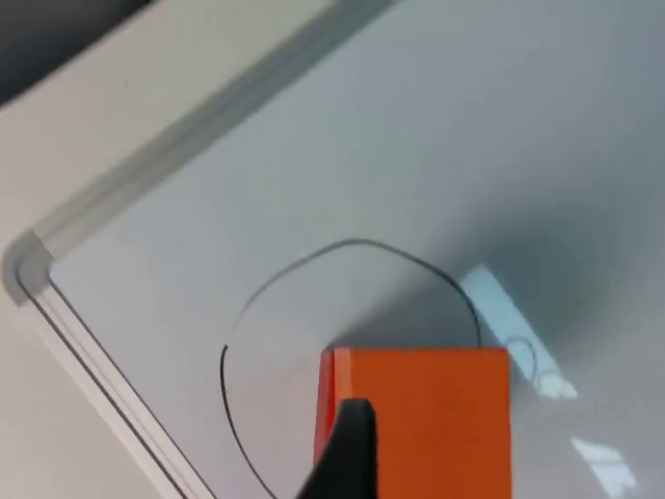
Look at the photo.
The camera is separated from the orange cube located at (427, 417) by 0.202 metres.
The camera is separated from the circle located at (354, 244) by 0.307 metres.
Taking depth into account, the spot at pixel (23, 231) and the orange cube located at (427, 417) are 0.204 metres apart.
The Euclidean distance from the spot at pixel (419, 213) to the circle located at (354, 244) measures 0.035 metres.
